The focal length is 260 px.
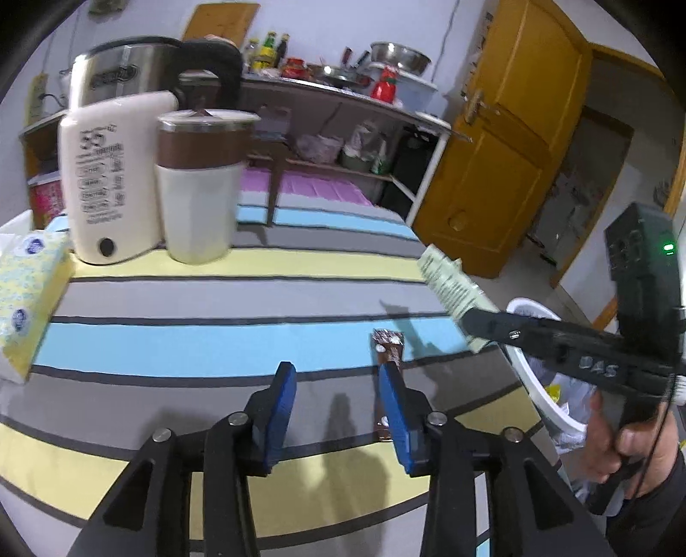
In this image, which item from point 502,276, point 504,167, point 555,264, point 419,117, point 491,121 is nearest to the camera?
point 419,117

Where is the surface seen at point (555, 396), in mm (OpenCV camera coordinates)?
(353, 159, 302)

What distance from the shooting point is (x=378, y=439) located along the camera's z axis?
15.2cm

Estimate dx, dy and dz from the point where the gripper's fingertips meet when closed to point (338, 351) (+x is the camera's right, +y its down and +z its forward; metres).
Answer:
(-0.001, 0.005, 0.067)

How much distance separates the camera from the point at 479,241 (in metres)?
1.333

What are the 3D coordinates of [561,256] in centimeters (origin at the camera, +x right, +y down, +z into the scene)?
(299.5, -57.9, 259.4)

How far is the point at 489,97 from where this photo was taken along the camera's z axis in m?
0.747

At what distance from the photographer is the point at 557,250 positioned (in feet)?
8.705

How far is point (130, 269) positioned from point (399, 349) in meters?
0.257

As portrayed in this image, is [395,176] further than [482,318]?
Yes

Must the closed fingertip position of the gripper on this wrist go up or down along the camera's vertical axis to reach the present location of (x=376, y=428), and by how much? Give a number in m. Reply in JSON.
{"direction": "down", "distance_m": 0.050}

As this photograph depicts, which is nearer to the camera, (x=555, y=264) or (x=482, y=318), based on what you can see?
(x=482, y=318)

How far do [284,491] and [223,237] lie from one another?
212mm

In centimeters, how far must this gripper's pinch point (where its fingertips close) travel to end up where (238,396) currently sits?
7.1

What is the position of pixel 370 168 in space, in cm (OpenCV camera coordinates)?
(14.2, -61.1, 111.1)

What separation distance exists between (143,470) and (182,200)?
19.4 centimetres

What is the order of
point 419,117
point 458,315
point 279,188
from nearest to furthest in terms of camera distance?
point 458,315
point 279,188
point 419,117

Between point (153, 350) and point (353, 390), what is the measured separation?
145 millimetres

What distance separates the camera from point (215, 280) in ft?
0.708

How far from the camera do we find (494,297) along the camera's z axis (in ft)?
4.703

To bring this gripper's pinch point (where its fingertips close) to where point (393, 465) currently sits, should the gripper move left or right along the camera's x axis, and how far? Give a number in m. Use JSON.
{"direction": "right", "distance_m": 0.034}

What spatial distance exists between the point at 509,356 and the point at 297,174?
3.469 feet

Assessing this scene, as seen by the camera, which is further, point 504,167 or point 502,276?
point 502,276

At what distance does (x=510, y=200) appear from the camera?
116.1 centimetres

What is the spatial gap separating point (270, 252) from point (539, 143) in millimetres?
1511

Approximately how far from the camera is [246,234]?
0.280 meters

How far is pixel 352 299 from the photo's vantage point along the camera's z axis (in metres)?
0.245
